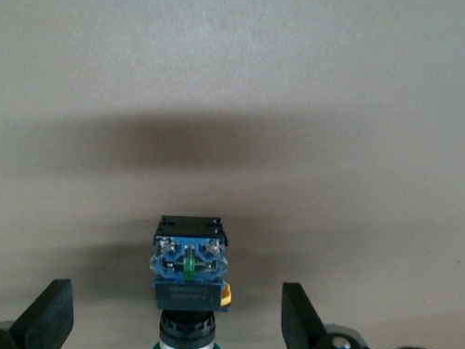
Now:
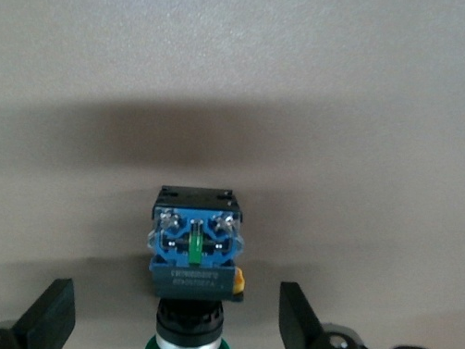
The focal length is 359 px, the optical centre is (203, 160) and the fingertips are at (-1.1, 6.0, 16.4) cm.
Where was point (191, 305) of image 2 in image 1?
[187, 315]
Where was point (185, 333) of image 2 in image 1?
[183, 339]
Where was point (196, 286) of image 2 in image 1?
[190, 299]
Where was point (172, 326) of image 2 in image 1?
[172, 333]
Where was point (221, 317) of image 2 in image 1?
[213, 325]
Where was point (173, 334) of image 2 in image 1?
[173, 340]
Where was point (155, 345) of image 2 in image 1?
out of view
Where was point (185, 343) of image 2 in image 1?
[183, 347]
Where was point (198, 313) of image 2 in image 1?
[193, 321]
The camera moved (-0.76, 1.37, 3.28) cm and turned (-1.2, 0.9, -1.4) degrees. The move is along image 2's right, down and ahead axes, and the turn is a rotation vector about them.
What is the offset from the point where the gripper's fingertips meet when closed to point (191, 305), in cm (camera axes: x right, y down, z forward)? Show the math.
Match in image 1: (187, 315)
Lens distortion: small, but the point shifts too little to triangulate reliably
Depth ~ 14.8 cm
Right of the camera = (x - centre x) * depth / focal length = (191 - 203) * 14.8 / 359 = -0.5 cm
Down from the camera = (y - centre y) * depth / focal length = (305 - 160) * 14.8 / 359 = 6.0 cm
From the fingertips = (right, down, depth) - fingertips = (-0.5, 6.0, 14.8) - (-1.1, 6.0, 16.4) = (0.6, 0.0, -1.6) cm
Is that point where the fingertips would close? yes
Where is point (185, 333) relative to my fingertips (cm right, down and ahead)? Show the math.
Match in image 1: (183, 339)
Lens distortion: small
Without the rotation = (183, 339) rotated by (1.2, -0.9, 1.4) degrees = (173, 329)
Shift in x = 173 - 185 = -12 px
Pixels from centre = 173 - 203 = -30 px
Depth = (focal length * move right - pixels from centre * move ahead) / shift = (359 * (-0.76) - (-30) * 3.28) / (-12) = (-272.84 - (-98.4)) / (-12) = -174.44 / (-12) = 14.5 cm
Right of the camera = (x - centre x) * depth / focal length = (185 - 203) * 14.5 / 359 = -0.7 cm
Down from the camera = (y - centre y) * depth / focal length = (333 - 160) * 14.5 / 359 = 7.0 cm
From the fingertips = (right, down, depth) - fingertips = (-0.7, 7.0, 14.5) - (-1.1, 6.0, 16.4) = (0.4, 1.0, -1.9) cm
Is that point where the fingertips would close? yes
